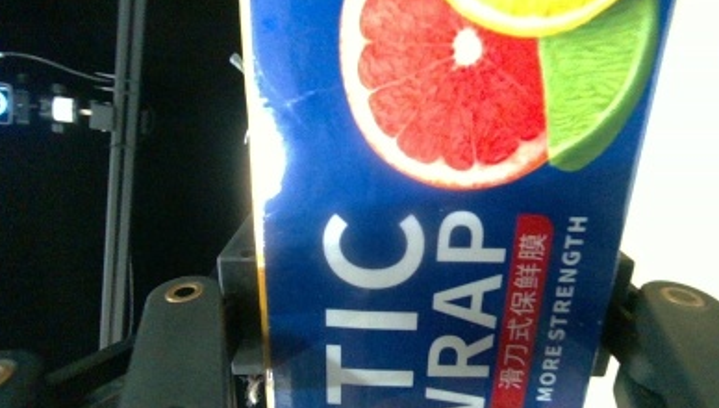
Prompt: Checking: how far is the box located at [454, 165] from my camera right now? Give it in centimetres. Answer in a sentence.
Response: The estimated depth of the box located at [454, 165] from the camera is 6.3 centimeters.

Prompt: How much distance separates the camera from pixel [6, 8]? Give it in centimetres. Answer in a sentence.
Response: From the look of it, pixel [6, 8] is 67.4 centimeters from the camera.

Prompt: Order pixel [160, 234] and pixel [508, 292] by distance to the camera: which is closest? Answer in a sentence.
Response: Between pixel [160, 234] and pixel [508, 292], the one that comes first in depth is pixel [508, 292].

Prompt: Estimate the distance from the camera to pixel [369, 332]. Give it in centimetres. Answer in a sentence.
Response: From the viewpoint of this photo, pixel [369, 332] is 7.3 centimeters away.

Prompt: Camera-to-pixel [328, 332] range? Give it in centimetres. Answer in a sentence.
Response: The camera sees pixel [328, 332] at a depth of 7.3 centimeters.

